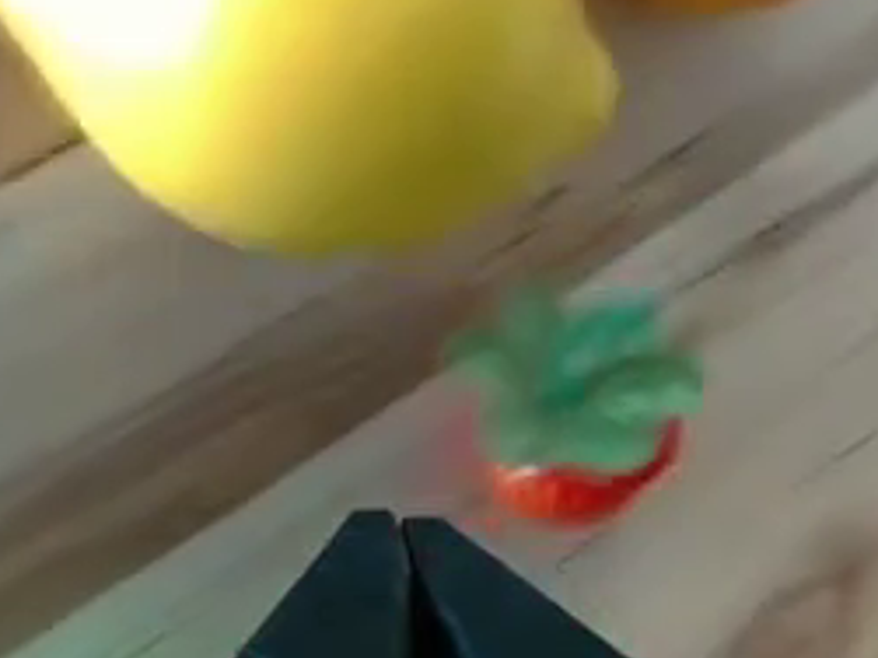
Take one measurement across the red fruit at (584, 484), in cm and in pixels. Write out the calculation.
Physical size: about 2.0 cm
Edges: (508, 504), (671, 463)
Apparent size = sqrt((671 - 508)^2 + (504 - 463)^2) = 168 px
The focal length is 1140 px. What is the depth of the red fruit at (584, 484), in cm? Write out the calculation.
Distance from the camera = focal length * physical size / apparent size = 1140 * 2.0 / 168 = 13.6 cm
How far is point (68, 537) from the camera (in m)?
0.123
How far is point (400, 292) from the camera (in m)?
0.137
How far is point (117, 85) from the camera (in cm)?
9.5
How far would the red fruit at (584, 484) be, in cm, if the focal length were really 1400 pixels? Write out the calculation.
Distance from the camera = focal length * physical size / apparent size = 1400 * 2.0 / 168 = 16.7 cm
